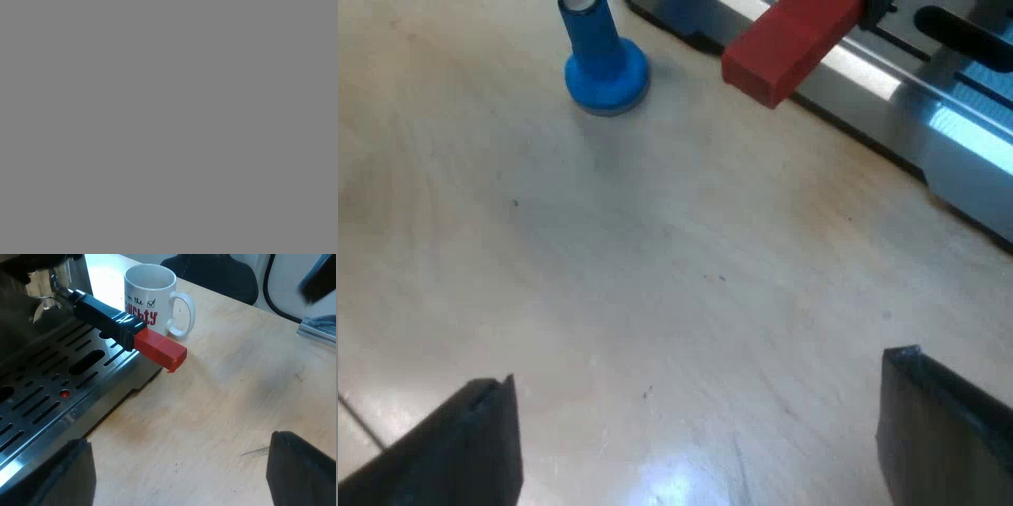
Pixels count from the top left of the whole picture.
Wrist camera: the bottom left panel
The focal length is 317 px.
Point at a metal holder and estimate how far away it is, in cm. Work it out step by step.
Pixel: (102, 312)
Edge pixels: (107, 337), (122, 311)
Size in the image = √((122 - 107)² + (337 - 311)²) = 30 px
Physical size ≈ 2.8 cm
Depth = focal length · physical size / size in the image = 317 · 2.8 / 30 = 29.6 cm
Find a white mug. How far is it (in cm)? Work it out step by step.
Pixel: (152, 298)
Edge pixels: (125, 300), (192, 300)
Size in the image = 192 - 125 = 67 px
Physical size ≈ 10.5 cm
Depth = focal length · physical size / size in the image = 317 · 10.5 / 67 = 49.7 cm
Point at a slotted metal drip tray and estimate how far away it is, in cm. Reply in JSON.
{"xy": [47, 396], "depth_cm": 35.7}
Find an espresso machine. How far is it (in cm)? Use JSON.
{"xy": [76, 277], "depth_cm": 42.9}
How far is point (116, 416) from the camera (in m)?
0.416
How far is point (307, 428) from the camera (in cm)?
43.3
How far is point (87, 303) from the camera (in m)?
0.303
